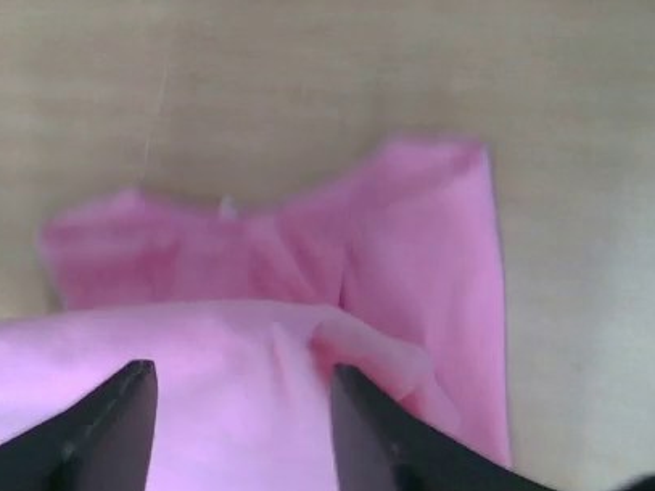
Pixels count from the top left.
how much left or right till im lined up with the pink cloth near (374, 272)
6.4 cm right, more or less.
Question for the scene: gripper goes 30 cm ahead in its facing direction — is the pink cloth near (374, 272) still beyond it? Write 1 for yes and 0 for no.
0
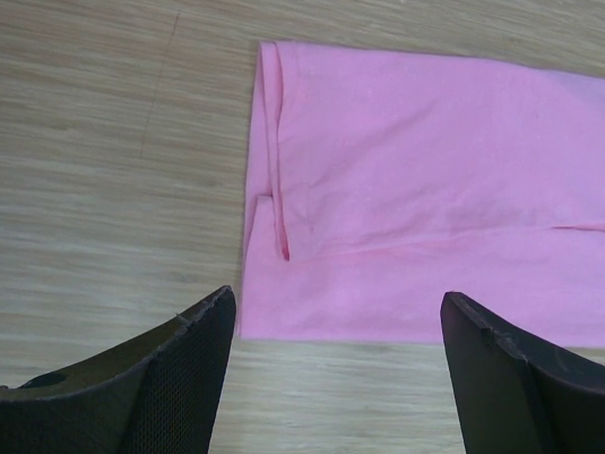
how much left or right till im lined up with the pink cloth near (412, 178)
5.1 cm right, more or less.
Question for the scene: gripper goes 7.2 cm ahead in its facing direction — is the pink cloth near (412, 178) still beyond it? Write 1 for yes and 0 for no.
1
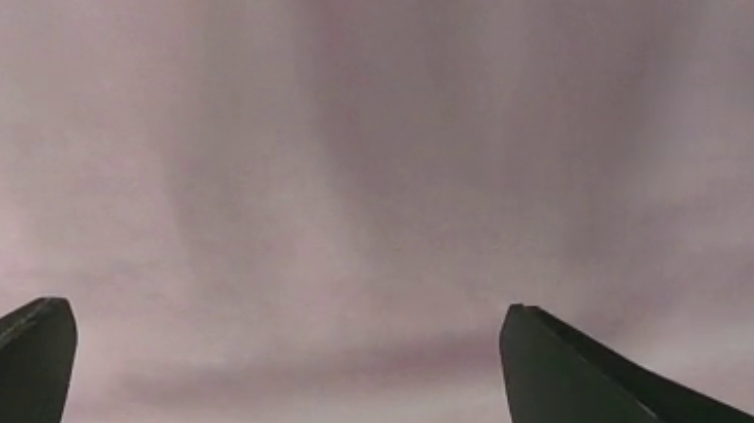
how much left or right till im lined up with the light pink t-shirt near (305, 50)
0.4 cm right, more or less.
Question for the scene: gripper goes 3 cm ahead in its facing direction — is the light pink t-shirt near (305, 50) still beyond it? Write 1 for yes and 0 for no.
1
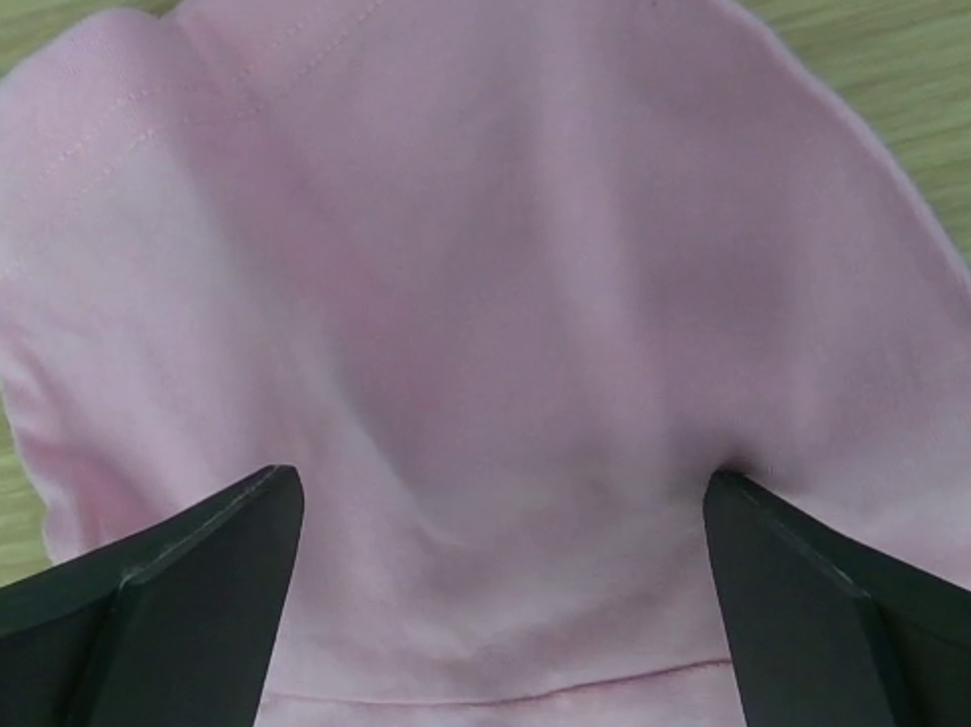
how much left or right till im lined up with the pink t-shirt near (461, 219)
0.7 cm left, more or less.
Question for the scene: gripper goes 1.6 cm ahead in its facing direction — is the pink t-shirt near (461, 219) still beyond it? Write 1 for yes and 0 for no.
1
